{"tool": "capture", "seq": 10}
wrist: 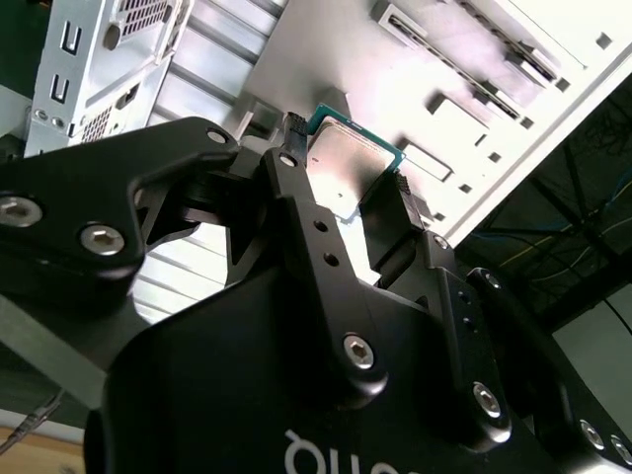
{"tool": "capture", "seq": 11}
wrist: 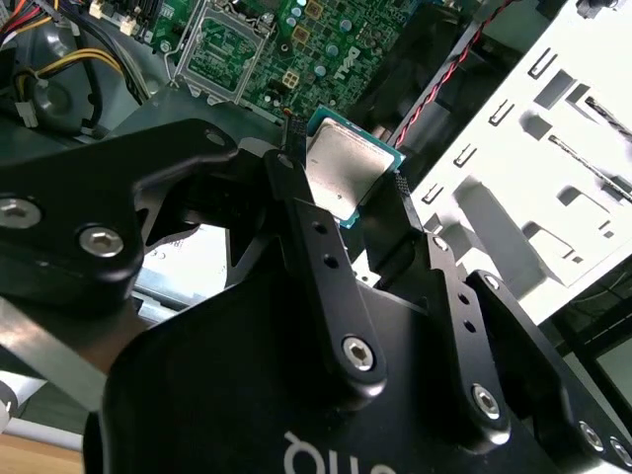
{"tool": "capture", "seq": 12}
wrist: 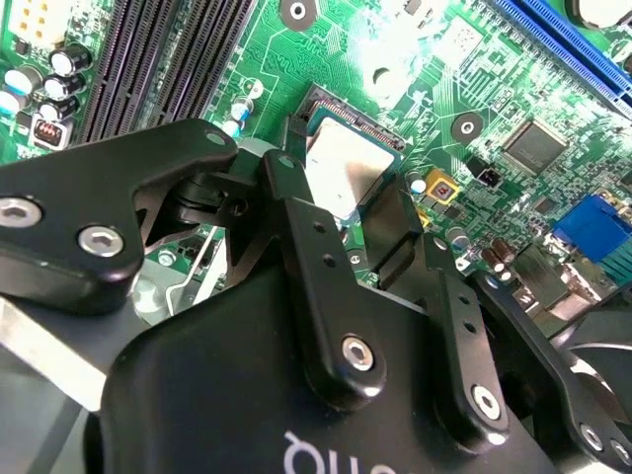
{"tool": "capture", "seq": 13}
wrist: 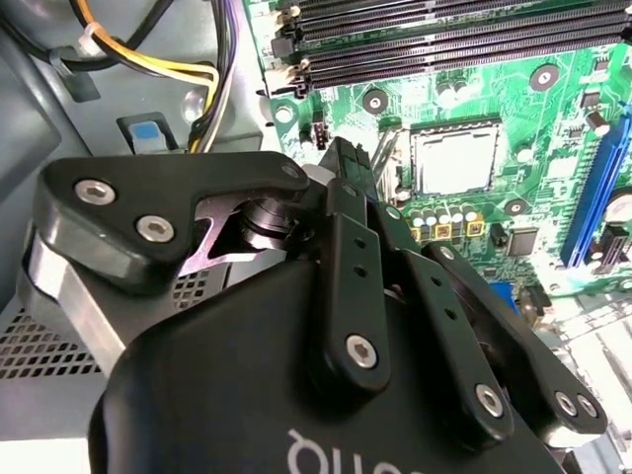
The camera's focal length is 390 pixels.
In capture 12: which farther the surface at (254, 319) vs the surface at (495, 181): The surface at (495, 181).
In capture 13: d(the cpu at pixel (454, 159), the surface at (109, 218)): 0.170 metres.
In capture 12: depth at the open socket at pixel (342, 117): 0.143 metres.
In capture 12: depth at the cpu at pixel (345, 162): 0.151 metres.
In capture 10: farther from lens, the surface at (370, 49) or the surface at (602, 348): The surface at (602, 348).
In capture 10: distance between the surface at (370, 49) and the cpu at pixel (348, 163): 0.201 metres.
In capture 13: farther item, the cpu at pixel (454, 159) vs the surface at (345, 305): The cpu at pixel (454, 159).
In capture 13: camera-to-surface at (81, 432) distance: 0.101 metres.
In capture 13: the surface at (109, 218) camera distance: 0.070 metres.
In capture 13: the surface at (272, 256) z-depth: 0.117 metres.
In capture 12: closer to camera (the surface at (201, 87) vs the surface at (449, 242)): The surface at (201, 87).
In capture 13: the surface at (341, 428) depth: 0.062 metres.
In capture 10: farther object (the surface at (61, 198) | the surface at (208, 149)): The surface at (208, 149).
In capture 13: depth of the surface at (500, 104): 0.182 metres.
